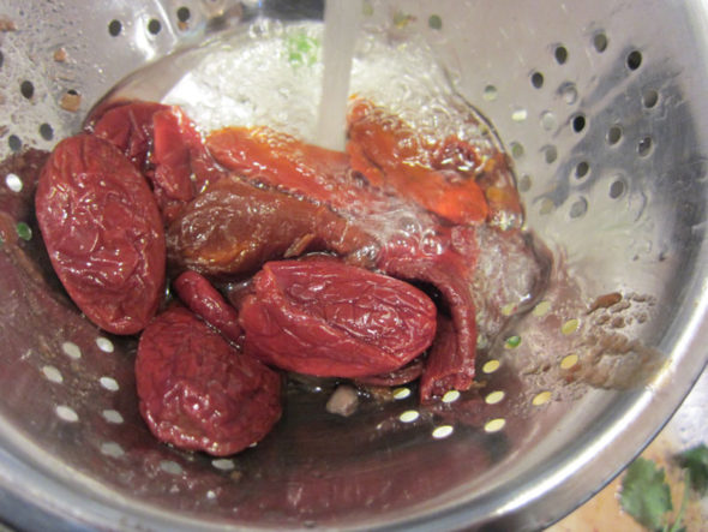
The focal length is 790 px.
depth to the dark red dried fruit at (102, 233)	0.143 metres
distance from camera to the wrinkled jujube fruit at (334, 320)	0.144 metres
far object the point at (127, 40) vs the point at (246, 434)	The point at (127, 40)
